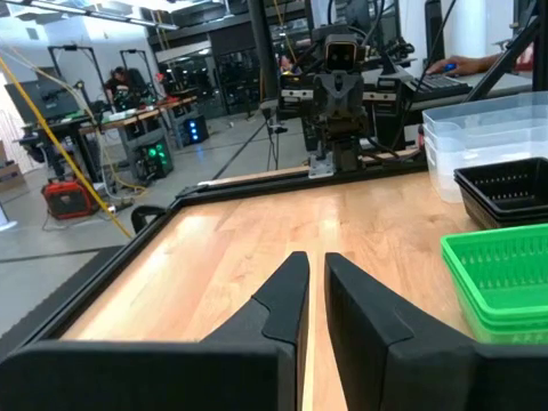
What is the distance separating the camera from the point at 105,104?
4.203 m

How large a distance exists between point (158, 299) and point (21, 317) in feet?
7.303

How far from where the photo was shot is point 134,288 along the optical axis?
517 mm

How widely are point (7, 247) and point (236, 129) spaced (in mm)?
2971

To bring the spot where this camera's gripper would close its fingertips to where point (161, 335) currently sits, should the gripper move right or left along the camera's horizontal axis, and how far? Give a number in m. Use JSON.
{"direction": "left", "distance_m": 0.135}

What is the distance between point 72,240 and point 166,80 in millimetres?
2465

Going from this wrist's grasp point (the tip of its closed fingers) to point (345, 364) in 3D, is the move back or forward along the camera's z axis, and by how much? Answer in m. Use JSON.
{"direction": "back", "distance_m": 0.028}

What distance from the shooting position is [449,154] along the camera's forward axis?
54.4 cm

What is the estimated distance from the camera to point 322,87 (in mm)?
556

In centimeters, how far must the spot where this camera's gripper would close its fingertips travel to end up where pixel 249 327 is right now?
4.9

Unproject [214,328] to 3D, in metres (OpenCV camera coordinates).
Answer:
(-0.064, 0.132, 0.397)

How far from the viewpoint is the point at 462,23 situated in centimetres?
345.4

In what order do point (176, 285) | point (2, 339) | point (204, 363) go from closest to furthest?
point (204, 363) < point (176, 285) < point (2, 339)

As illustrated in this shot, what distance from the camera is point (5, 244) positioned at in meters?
3.477

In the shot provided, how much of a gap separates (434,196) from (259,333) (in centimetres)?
59.9

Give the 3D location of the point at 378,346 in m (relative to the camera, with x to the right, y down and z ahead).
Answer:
(0.017, 0.024, 0.061)

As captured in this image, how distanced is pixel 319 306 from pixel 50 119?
4.316 meters

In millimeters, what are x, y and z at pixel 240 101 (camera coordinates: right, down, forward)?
(-438, -1363, 4849)

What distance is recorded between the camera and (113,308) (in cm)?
47.6

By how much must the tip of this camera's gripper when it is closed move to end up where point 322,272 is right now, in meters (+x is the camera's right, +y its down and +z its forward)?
(0.048, 0.062, 0.347)

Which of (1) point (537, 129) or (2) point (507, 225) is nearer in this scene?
(2) point (507, 225)

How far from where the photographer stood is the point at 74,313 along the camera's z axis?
473 mm

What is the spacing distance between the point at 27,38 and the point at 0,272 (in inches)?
122.73

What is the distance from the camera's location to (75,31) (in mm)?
4553

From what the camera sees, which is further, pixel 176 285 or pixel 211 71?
pixel 211 71

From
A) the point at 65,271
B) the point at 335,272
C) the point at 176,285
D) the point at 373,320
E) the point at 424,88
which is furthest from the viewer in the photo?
the point at 65,271

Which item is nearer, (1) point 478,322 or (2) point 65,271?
(1) point 478,322
